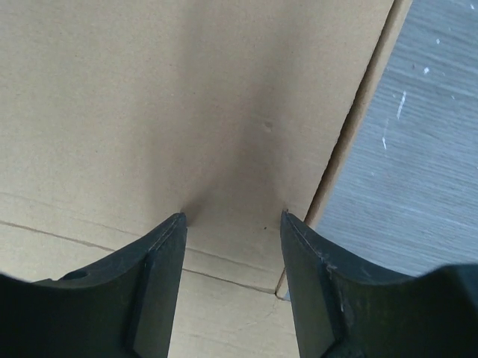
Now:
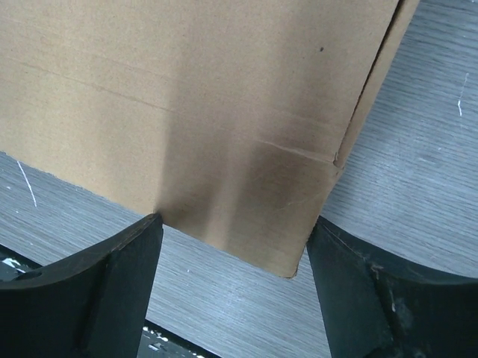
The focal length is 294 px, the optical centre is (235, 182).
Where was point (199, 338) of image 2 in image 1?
out of view
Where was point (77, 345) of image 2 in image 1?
on the gripper
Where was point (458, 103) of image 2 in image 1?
[383, 140]
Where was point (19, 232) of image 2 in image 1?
out of view
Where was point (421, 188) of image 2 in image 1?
[362, 203]
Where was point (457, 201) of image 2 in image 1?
[386, 211]
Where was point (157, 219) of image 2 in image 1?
on the gripper
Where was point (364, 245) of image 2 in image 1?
on the gripper
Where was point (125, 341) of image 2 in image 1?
on the gripper
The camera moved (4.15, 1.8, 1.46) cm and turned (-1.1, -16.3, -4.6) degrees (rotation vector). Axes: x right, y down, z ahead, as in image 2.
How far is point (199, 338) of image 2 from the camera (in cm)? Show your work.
Match in image 1: out of view, so can't triangulate
Depth by eye ≈ 24.8 cm
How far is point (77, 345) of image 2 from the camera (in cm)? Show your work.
Match in image 1: it moves with the camera, so can't triangulate
Depth by eye ≈ 7.3 cm
